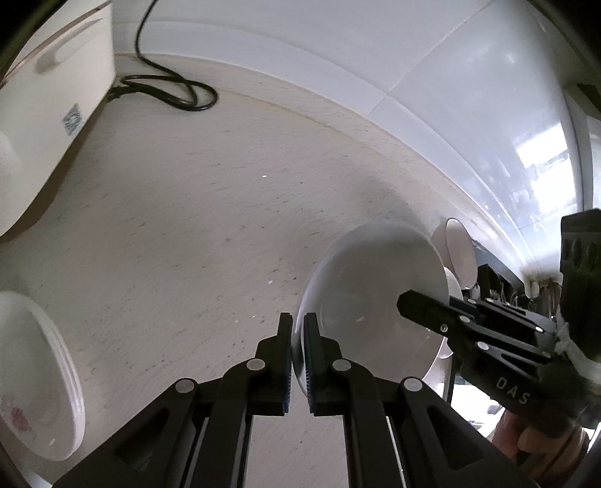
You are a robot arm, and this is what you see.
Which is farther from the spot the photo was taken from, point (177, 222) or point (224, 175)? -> Point (224, 175)
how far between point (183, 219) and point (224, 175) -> 6.3 centimeters
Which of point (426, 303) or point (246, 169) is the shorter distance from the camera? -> Point (426, 303)
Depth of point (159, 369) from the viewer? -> 14.8 centimeters
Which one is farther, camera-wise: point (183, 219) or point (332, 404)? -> Point (183, 219)
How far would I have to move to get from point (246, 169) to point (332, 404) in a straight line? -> 22.9 centimeters
